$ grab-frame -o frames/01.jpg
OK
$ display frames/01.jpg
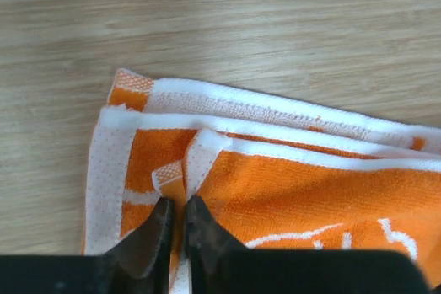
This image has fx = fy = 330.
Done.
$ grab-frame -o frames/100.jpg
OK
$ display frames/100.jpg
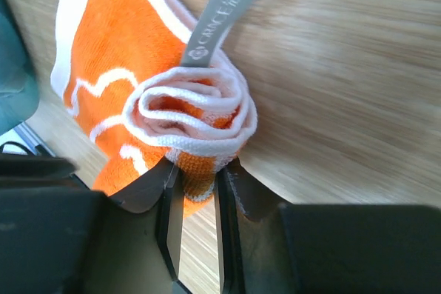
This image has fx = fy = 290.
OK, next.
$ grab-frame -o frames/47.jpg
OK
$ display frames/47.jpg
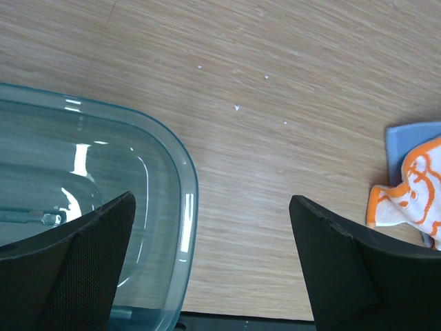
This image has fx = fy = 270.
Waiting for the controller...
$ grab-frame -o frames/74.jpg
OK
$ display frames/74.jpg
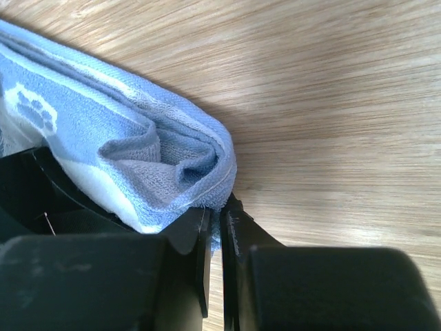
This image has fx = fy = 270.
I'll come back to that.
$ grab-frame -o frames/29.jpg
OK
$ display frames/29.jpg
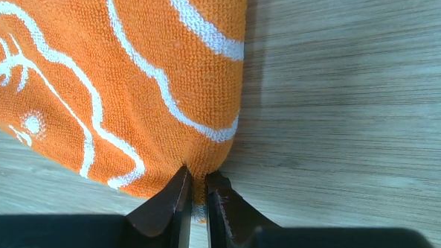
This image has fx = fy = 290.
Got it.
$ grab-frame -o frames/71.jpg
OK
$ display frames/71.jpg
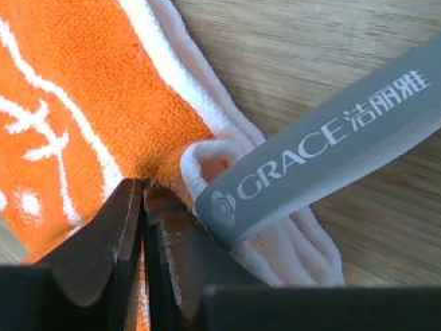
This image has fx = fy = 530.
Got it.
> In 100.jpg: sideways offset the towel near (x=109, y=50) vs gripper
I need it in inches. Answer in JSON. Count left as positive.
{"left_in": 2}
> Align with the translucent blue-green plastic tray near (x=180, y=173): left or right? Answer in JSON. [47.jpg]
{"result": "left"}
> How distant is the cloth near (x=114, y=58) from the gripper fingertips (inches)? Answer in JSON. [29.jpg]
{"result_in": 3}
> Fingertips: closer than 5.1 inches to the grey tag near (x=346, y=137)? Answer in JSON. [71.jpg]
{"result": true}
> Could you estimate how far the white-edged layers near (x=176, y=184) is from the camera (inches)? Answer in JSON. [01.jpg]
{"result_in": 6}
